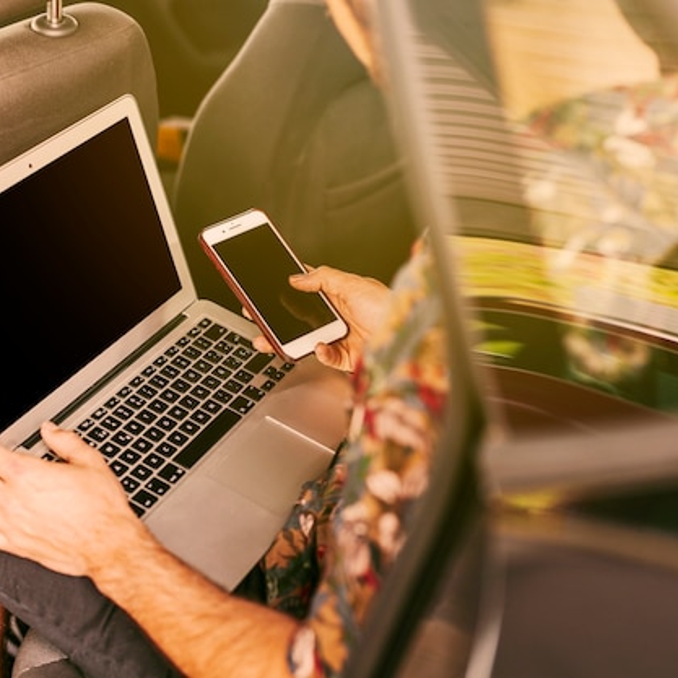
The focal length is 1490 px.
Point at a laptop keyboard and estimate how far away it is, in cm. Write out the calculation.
Pixel: (179, 408)
Edges: (113, 469), (251, 345)
Size in the image = sqrt((251 - 113)^2 + (469 - 345)^2) = 186 px
Actual size: about 16.5 cm
Distance = focal length * actual size / size in the image = 1490 * 16.5 / 186 = 132.2 cm
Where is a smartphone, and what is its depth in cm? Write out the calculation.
Pixel: (269, 285)
Edges: (221, 221), (316, 345)
Size in the image = sqrt((316 - 221)^2 + (345 - 221)^2) = 156 px
Actual size: about 14.6 cm
Distance = focal length * actual size / size in the image = 1490 * 14.6 / 156 = 139.4 cm
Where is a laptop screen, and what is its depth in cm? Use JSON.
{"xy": [56, 272], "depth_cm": 128.0}
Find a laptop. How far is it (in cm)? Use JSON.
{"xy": [119, 345], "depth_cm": 134.2}
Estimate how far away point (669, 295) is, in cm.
94.8
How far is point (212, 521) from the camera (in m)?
1.222
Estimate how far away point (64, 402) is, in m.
1.289
